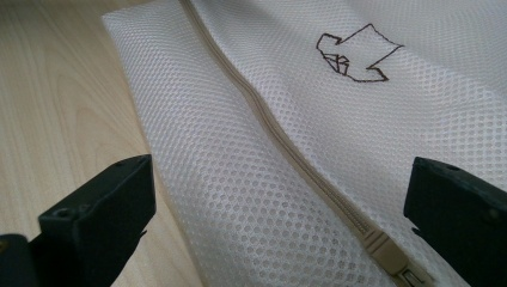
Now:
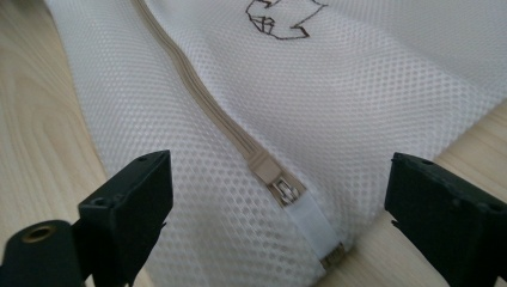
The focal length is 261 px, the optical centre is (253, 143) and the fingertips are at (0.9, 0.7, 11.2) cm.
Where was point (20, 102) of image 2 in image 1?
[83, 137]
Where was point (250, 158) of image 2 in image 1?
[364, 238]
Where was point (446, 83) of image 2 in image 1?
out of view
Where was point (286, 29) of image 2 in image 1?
[362, 70]
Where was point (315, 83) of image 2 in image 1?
[403, 136]
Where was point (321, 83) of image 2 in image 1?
[410, 136]
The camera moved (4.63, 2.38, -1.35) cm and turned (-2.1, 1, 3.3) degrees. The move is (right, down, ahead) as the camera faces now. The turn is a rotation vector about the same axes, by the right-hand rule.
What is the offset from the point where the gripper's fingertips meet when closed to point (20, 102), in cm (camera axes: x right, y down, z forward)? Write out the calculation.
In image 1: (83, 137)
Lens distortion: small
Without the rotation = (83, 137) rotated by (2.1, -1, -3.3) degrees = (76, 137)
Shift in x = 76 - 20 = 56 px
Pixels from centre = 76 - 253 = -177 px
Depth = (focal length * move right - pixels from centre * move ahead) / shift = (261 * 4.63 - (-177) * (-1.35)) / 56 = (1208.43 - 238.95) / 56 = 969.48 / 56 = 17.3 cm
Right of the camera ≈ -15.6 cm
Down from the camera ≈ -2.8 cm
From the fingertips = (right, down, depth) - fingertips = (-15.6, -2.8, 17.3) - (0.9, 0.7, 11.2) = (-16.5, -3.5, 6.1) cm
Between the fingers? no
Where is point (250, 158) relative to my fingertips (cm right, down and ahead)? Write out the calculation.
In image 1: (364, 238)
Lens distortion: small
Without the rotation = (364, 238) rotated by (2.1, -1, -3.3) degrees = (362, 220)
Shift in x = 362 - 250 = 112 px
Pixels from centre = 362 - 253 = 109 px
Depth = (focal length * move right - pixels from centre * move ahead) / shift = (261 * 4.63 - 109 * (-1.35)) / 112 = (1208.43 - (-147.15)) / 112 = 1355.58 / 112 = 12.1 cm
Right of the camera = (x - centre x) * depth / focal length = (250 - 253) * 12.1 / 261 = -0.1 cm
Down from the camera = (y - centre y) * depth / focal length = (158 - 143) * 12.1 / 261 = 0.7 cm
From the fingertips = (right, down, depth) - fingertips = (-0.1, 0.7, 12.1) - (0.9, 0.7, 11.2) = (-1.0, 0.0, 0.9) cm
Between the fingers? maybe
